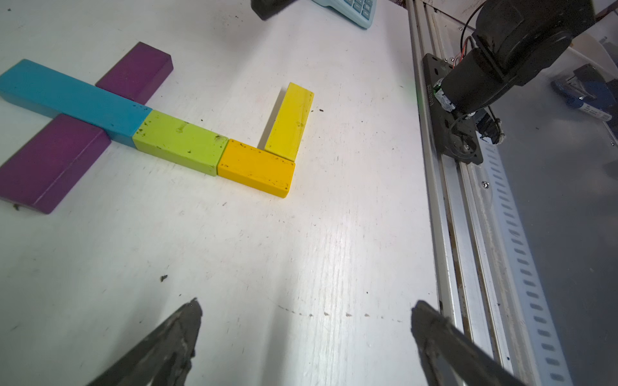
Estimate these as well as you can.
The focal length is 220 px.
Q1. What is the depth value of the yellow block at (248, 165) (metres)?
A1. 0.18 m

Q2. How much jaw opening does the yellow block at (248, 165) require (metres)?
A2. 0.03 m

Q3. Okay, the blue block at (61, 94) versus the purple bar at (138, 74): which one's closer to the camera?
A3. the blue block

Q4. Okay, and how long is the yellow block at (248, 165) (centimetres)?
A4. 6 cm

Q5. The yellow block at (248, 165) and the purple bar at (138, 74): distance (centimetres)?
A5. 12 cm

